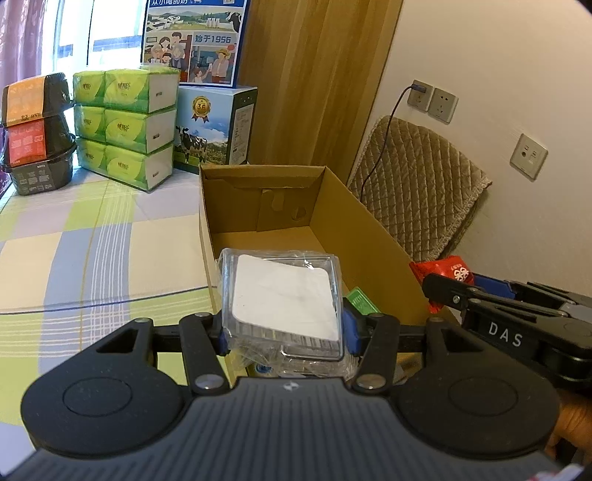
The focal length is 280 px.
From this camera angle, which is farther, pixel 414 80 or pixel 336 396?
pixel 414 80

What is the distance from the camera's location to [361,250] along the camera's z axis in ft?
1.280

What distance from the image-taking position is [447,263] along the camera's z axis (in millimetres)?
187

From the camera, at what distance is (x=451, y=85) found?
59.9cm

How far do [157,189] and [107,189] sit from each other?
12.0 cm

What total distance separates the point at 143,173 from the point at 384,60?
0.820m

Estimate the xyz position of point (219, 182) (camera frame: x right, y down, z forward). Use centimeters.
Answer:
(-10.8, -8.0, 40.2)

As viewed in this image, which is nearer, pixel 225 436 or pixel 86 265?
pixel 225 436

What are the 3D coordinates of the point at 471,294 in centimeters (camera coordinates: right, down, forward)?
(10.9, 3.6, 13.9)

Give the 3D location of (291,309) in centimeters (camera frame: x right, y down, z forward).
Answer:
(0.0, 3.4, 12.4)

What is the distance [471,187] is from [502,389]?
66.8cm

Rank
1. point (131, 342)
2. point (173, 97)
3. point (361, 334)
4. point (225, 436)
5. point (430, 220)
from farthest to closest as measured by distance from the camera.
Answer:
point (430, 220) > point (173, 97) > point (361, 334) > point (131, 342) > point (225, 436)

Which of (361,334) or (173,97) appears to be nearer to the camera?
(361,334)

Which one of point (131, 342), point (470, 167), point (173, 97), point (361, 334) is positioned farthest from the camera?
point (470, 167)

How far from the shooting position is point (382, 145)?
2.601 ft

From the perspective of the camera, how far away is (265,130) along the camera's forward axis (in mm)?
756

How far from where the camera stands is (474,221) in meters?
0.633

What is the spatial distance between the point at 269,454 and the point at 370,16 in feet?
3.157

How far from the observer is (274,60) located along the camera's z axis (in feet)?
2.046

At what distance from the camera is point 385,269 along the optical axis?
34.3 cm

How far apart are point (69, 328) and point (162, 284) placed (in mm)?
157

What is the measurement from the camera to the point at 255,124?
72.6cm

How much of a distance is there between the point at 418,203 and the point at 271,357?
71.6 cm
